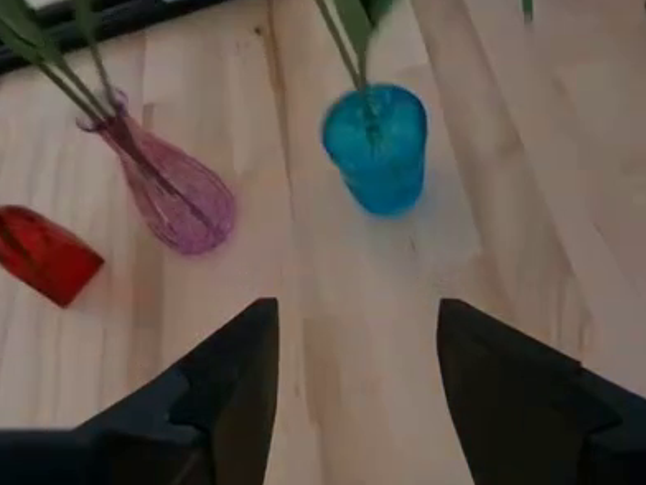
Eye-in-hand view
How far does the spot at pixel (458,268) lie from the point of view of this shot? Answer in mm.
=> It's 369mm away.
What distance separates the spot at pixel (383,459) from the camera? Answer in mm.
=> Around 326mm.
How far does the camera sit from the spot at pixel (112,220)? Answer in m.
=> 0.466m.
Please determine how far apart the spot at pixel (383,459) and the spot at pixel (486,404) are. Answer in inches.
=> Around 10.4in.
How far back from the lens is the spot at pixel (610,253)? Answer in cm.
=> About 34.8cm.
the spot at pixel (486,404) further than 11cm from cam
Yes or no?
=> no
